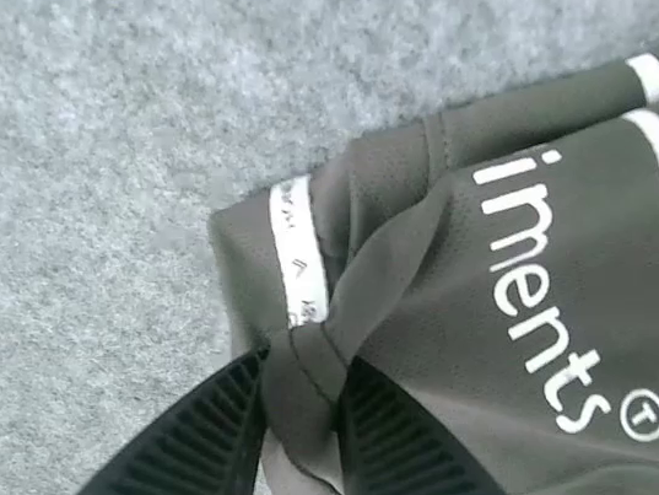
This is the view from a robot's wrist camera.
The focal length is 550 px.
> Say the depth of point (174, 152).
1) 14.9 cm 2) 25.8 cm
1
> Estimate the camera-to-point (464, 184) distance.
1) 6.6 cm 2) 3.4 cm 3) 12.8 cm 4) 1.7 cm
3
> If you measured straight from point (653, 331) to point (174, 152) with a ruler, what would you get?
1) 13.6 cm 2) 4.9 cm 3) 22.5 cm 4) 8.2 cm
1
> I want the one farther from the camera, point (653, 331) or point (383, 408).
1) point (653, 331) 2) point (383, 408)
1
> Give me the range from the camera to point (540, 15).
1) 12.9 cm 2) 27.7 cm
1
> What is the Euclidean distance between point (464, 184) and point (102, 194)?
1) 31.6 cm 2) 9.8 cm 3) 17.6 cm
2
